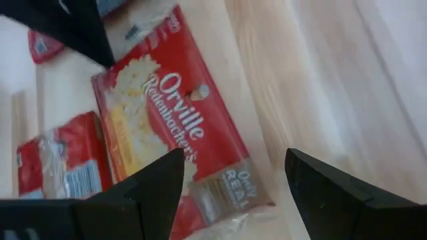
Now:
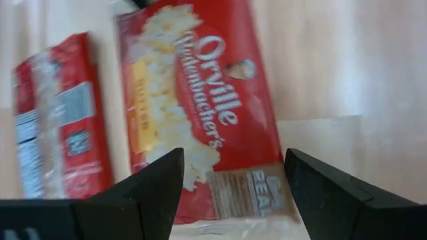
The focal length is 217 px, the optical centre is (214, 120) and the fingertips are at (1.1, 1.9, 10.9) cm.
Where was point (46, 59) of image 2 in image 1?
[51, 138]
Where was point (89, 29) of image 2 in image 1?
[91, 106]
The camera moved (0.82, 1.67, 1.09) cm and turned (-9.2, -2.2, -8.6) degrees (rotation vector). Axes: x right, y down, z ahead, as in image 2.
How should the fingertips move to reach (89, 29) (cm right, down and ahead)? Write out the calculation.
Same point in image 1: (91, 106)
Lens distortion: small
Corrected for the turn = (91, 106) rotated by (9.2, 2.2, 8.6) degrees = (104, 53)
Disparity in y = 53 - 29 = 24 px
Pixels from centre = 53 - 120 = -67 px
Depth = (focal length * move down - pixels from centre * move ahead) / disparity = (217 * 1.67 - (-67) * 1.09) / 24 = (362.39 - (-73.03)) / 24 = 435.42 / 24 = 18.1 cm
Right of the camera ≈ -10.6 cm
Down from the camera ≈ -7.8 cm
Offset = (right, down, depth) - fingertips = (-10.6, -7.8, 18.1) - (1.1, 1.9, 10.9) = (-11.7, -9.7, 7.2) cm
Is that point where the fingertips would close? no
